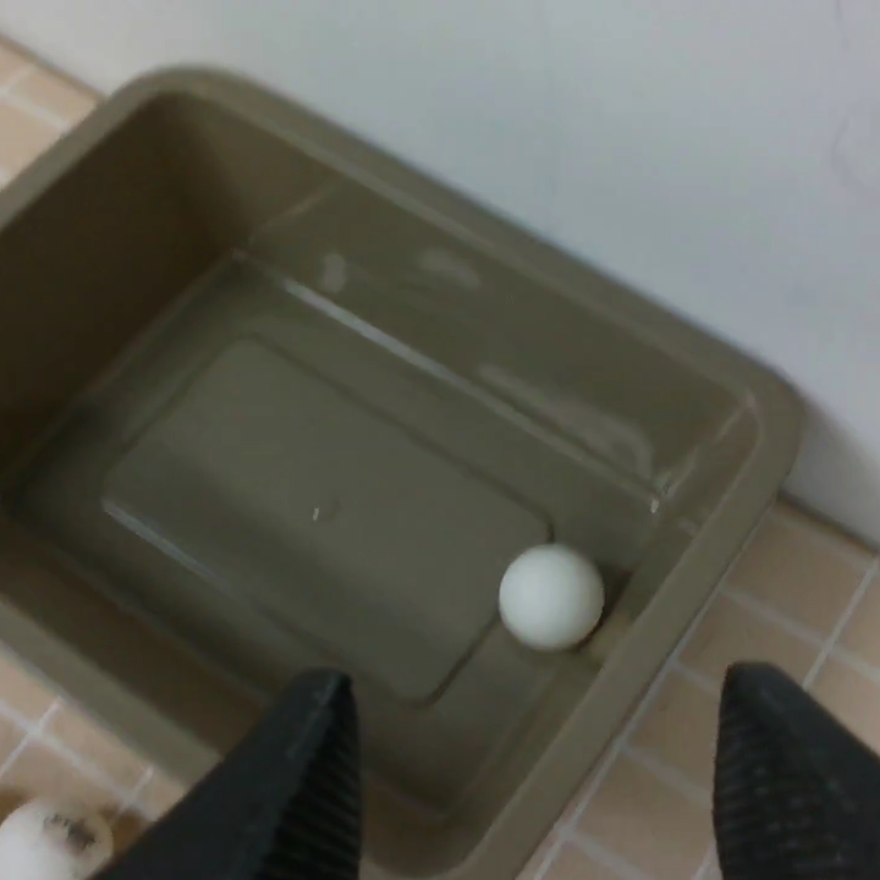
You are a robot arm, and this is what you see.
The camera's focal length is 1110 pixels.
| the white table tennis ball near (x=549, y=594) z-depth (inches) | 16 |
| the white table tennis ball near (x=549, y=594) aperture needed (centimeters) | 4 |
